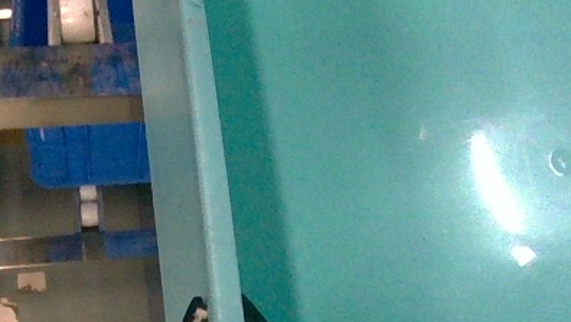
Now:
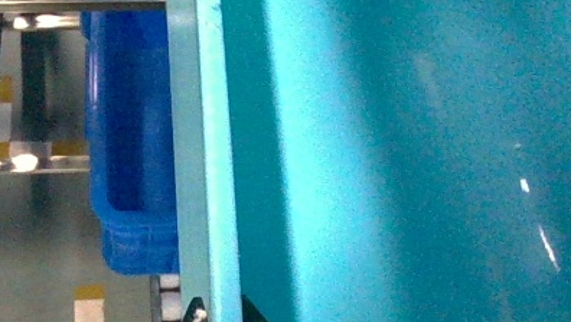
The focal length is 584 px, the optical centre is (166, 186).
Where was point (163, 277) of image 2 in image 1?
[82, 189]
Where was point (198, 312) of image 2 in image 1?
on the gripper
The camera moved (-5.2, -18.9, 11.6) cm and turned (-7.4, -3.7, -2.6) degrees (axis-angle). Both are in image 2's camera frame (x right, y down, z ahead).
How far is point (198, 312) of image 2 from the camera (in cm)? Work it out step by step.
In image 1: it moves with the camera, so can't triangulate
Depth: about 8.7 cm
